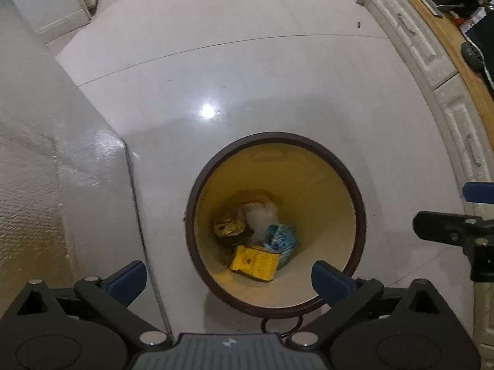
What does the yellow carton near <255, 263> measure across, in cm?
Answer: About 6.4 cm.
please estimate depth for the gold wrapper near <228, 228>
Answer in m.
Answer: About 0.498 m.
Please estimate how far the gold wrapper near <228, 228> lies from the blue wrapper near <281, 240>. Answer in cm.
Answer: About 10.9 cm.
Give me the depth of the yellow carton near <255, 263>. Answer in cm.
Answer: About 49.1 cm.
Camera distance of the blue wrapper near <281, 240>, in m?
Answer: About 0.503 m.
